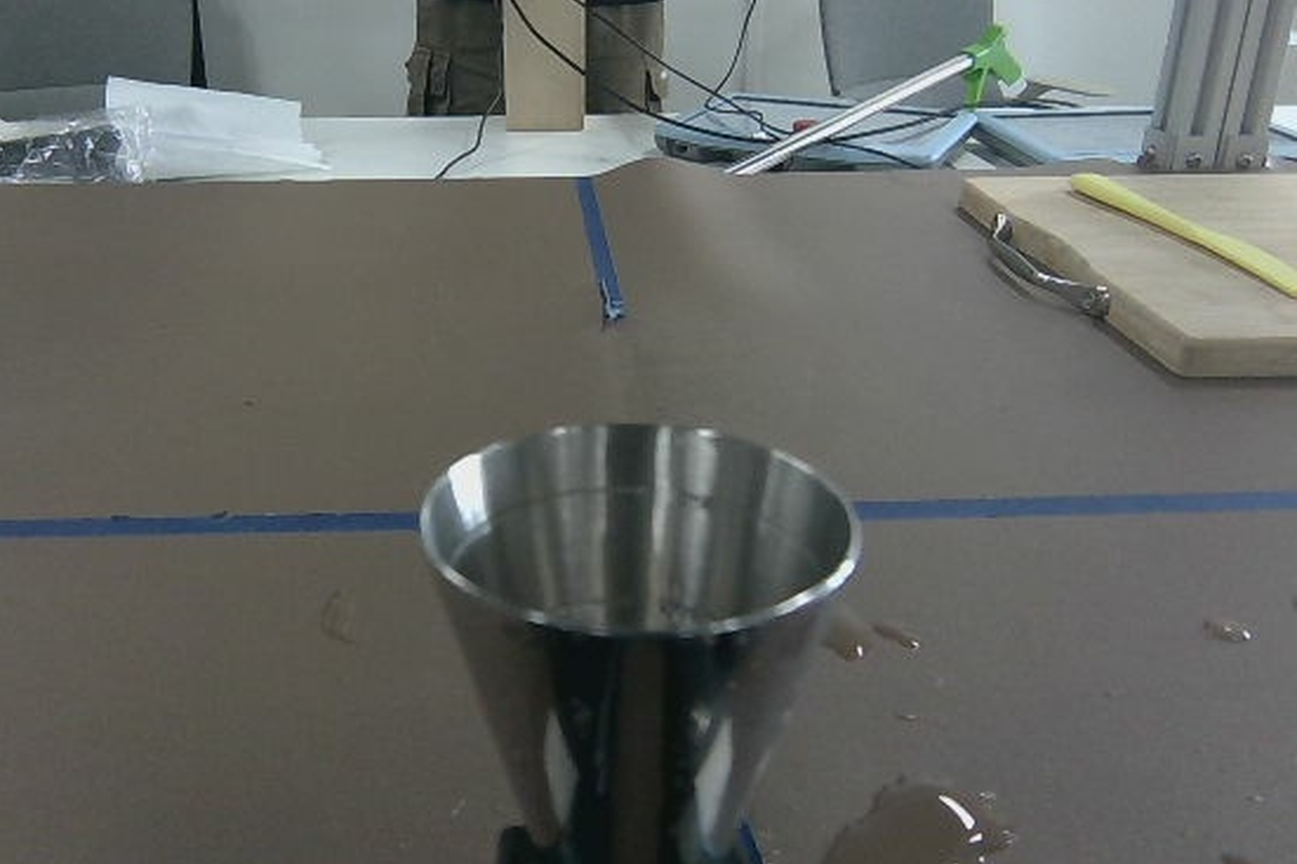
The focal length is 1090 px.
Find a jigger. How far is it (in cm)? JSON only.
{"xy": [641, 608], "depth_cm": 21.3}
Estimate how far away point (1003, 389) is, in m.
0.417
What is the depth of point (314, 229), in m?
0.612
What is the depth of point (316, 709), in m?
0.264
